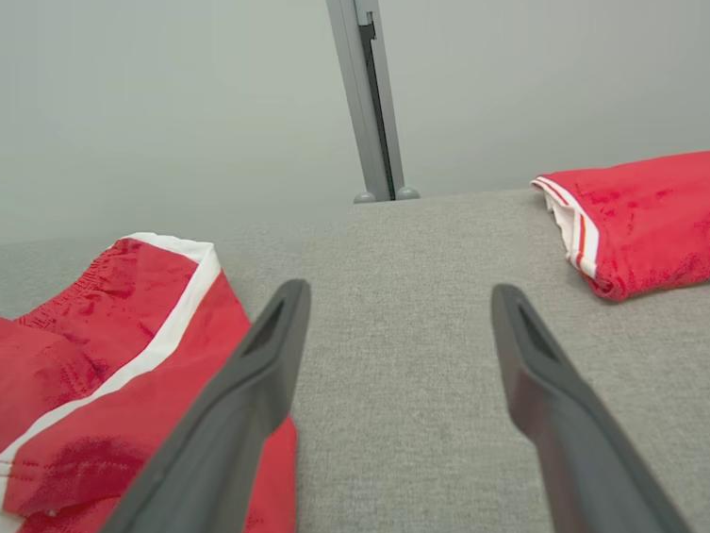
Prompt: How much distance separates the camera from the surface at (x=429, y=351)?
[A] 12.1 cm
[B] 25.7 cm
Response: B

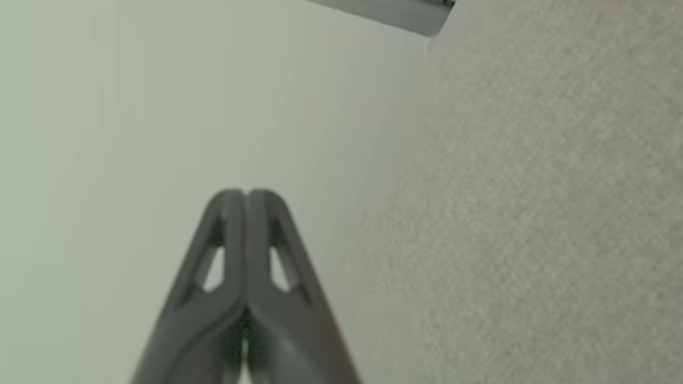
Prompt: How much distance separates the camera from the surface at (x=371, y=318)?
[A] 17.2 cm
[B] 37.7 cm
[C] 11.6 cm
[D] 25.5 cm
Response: B

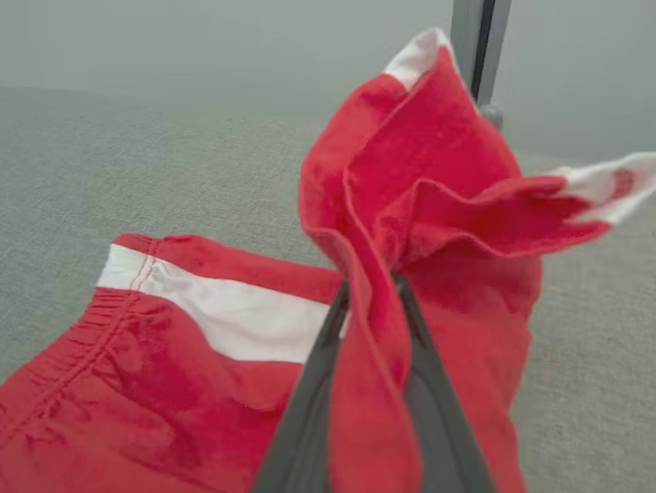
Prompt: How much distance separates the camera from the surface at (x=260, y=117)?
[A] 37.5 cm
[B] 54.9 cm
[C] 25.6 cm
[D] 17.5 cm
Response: A

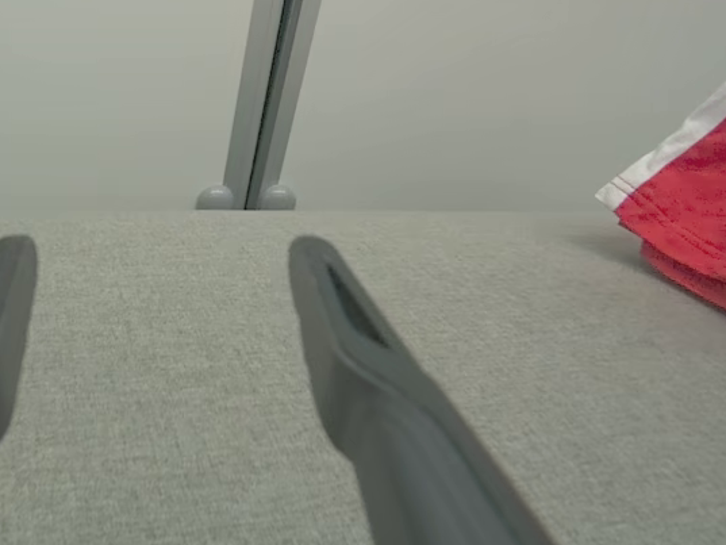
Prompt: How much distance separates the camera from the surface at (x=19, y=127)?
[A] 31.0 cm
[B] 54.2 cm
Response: B

